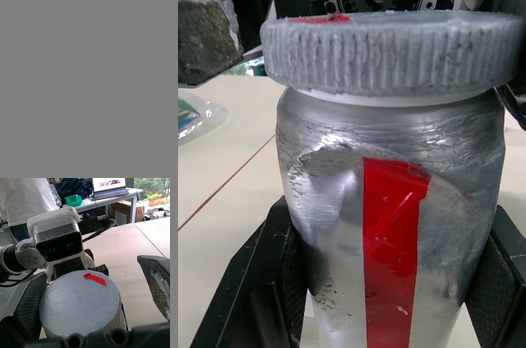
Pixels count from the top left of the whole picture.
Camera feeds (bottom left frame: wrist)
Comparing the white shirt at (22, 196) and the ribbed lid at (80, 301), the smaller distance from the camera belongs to the ribbed lid.
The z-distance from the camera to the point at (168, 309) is 7.0 centimetres.
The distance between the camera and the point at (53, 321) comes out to 7.0 centimetres.
